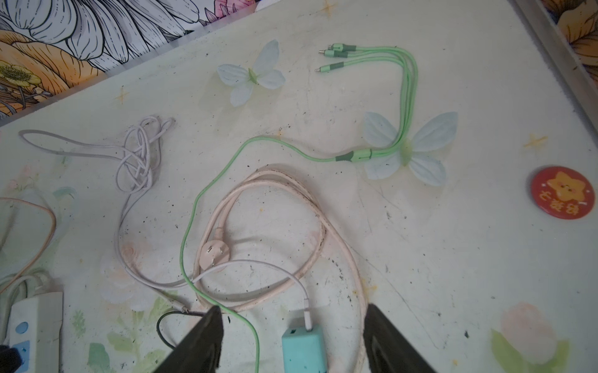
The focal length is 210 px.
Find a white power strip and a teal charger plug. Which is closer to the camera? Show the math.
White power strip: pixel (46, 323), depth ≈ 28.8 cm
Teal charger plug: pixel (304, 351), depth ≈ 20.2 cm
Comparison: 20.2 < 28.8
Closer to the camera: teal charger plug
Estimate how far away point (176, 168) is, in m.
0.32
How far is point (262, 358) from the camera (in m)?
0.23
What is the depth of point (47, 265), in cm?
33.5
